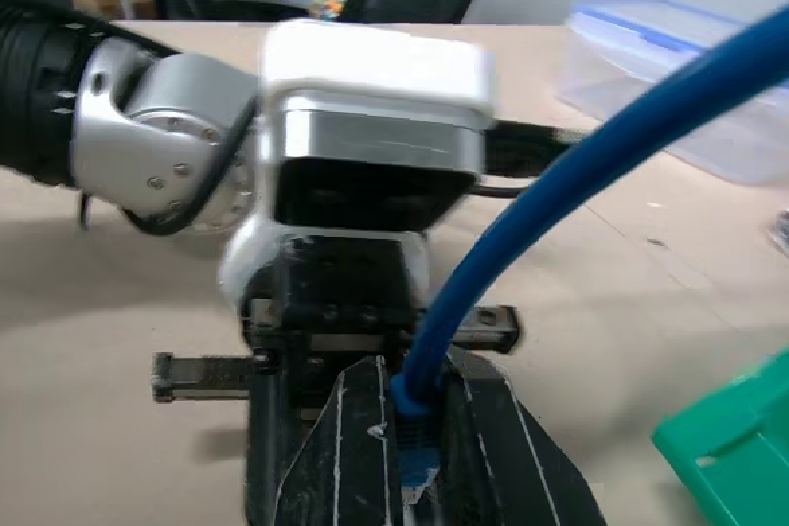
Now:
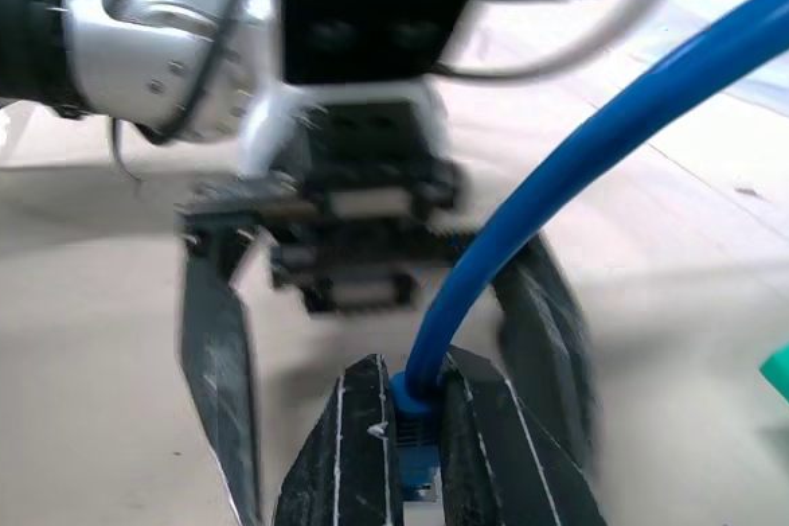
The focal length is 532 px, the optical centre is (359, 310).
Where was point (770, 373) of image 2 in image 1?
[660, 444]
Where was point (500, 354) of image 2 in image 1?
hidden
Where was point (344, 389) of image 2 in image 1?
on the gripper
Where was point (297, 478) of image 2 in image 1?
on the gripper
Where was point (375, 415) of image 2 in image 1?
on the gripper
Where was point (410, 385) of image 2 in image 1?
on the gripper
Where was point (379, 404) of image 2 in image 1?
on the gripper
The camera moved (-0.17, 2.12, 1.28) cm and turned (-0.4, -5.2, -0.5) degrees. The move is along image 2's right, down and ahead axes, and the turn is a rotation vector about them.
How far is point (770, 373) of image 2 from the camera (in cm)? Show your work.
Match in image 1: (660, 444)
Lens distortion: small
With the camera's turn undone = (660, 444) rotated by (0.4, 5.2, 0.5) degrees = (725, 451)
Shift in y = 451 - 373 = 78 px
Pixels from centre = 451 - 310 = 141 px
Depth = (focal length × move down - pixels from centre × move ahead) / shift = (532 × 2.12 - 141 × 1.28) / 78 = (1127.84 - 180.48) / 78 = 947.36 / 78 = 12.1 cm
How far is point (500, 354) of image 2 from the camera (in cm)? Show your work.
Match in image 1: hidden, so can't triangulate
Estimated depth ≈ 15.0 cm
